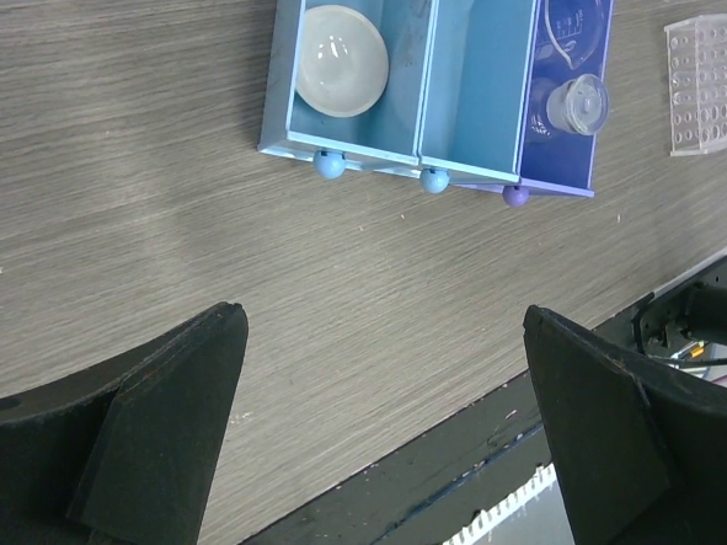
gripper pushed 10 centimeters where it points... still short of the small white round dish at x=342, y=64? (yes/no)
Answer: Yes
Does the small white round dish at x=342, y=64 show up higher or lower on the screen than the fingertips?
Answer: Higher
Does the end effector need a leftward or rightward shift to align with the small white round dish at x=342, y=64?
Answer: Left
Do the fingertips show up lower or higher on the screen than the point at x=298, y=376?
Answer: Higher
